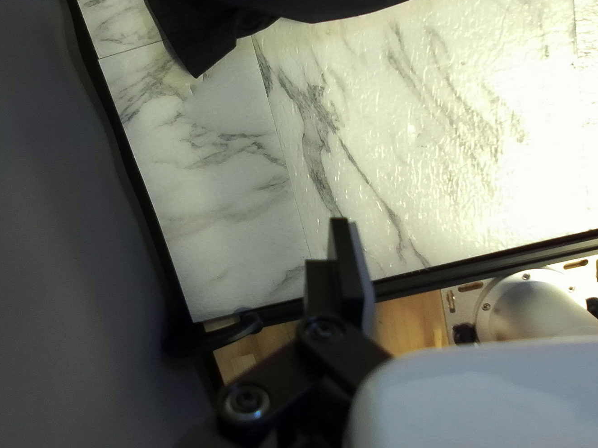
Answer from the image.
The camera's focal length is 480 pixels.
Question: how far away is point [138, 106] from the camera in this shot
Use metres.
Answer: I'd say 0.51 metres.

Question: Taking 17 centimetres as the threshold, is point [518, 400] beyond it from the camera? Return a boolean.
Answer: False

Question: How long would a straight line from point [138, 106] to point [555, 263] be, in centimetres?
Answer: About 48 centimetres, straight-line.

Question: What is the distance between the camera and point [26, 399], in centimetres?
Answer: 33 centimetres from the camera.

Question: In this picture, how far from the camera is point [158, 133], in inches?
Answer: 21 inches, roughly.

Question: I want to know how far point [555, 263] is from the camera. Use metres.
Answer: The depth is 0.56 metres.

